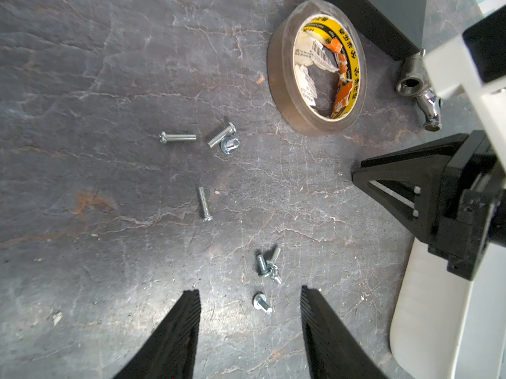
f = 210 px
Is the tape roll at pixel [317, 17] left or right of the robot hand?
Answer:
Right.
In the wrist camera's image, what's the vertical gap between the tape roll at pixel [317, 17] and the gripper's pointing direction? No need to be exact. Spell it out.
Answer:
Up: five inches.
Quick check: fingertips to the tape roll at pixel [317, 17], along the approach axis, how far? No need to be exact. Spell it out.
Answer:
Six inches.
